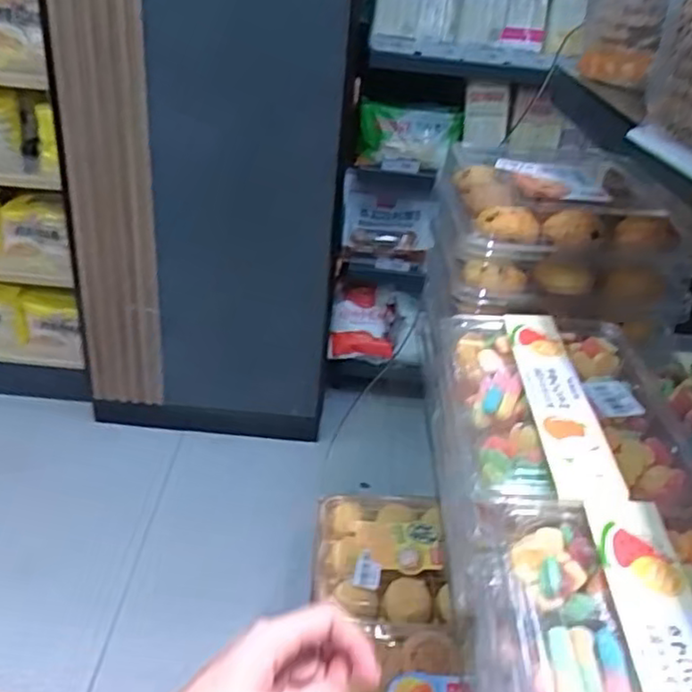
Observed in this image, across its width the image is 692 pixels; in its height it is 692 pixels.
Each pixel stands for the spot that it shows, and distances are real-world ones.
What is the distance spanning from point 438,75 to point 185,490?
4.185ft

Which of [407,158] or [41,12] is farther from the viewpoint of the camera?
[407,158]

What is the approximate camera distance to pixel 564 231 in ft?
1.903

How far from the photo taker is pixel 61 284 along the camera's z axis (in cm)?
180.5

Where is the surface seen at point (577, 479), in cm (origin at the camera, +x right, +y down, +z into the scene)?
(13.8, 7.9, 41.2)

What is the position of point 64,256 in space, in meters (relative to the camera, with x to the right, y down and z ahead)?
(-0.719, -0.229, 1.768)

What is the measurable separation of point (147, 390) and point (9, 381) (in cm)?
40.7

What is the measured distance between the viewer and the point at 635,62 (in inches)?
22.42

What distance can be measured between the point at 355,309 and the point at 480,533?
159.1cm

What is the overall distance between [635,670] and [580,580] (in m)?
0.058

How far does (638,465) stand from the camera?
0.437 metres

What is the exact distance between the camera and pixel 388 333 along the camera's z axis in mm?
2003

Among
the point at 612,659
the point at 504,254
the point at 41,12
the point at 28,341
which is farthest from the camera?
the point at 28,341

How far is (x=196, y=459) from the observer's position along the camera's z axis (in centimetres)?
193.9

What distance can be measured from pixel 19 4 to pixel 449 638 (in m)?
1.500

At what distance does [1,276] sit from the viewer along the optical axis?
5.895 ft

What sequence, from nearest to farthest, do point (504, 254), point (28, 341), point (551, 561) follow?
point (551, 561) < point (504, 254) < point (28, 341)

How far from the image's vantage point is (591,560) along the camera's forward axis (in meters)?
0.367

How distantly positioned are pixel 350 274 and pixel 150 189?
0.584 metres

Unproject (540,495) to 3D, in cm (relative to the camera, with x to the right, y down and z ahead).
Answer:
(11.4, 8.7, 40.5)

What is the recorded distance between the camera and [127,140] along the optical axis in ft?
5.362

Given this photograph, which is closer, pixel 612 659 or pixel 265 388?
pixel 612 659
